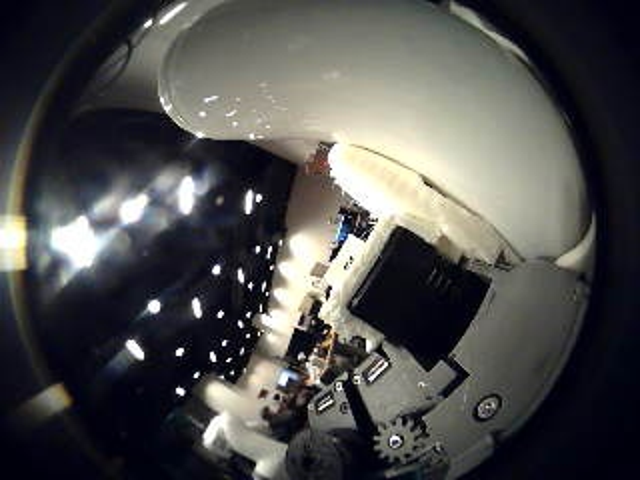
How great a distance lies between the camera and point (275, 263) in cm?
688.6

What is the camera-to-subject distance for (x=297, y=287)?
21.598ft

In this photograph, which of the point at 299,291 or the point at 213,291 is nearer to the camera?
the point at 213,291

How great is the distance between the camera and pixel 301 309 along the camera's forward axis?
6147mm

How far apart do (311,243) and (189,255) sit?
14.794 ft

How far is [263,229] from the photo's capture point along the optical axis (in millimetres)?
5288

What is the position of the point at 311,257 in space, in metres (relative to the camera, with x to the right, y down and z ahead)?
(-0.278, 0.831, 6.418)

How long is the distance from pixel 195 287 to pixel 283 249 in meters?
4.13

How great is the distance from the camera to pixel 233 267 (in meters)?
4.30

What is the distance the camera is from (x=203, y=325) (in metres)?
3.38

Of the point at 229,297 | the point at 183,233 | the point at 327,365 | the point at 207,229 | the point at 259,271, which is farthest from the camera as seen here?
the point at 259,271

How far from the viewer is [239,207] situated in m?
3.89

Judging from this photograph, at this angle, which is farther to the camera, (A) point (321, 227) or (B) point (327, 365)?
(A) point (321, 227)

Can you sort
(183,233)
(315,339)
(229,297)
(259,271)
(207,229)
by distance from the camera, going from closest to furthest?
(315,339) → (183,233) → (207,229) → (229,297) → (259,271)

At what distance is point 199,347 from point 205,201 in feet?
14.17

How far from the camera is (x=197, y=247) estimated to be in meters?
2.90

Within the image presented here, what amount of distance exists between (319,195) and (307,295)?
4326 mm

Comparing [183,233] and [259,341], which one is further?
[259,341]

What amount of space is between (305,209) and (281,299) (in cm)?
431.4

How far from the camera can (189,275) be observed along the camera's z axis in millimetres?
2793

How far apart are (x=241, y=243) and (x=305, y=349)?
3.63 metres

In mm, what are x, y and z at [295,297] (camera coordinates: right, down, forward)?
(-1022, 2703, 6600)

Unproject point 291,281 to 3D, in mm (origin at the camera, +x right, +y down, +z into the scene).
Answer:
(-1197, 1968, 6675)
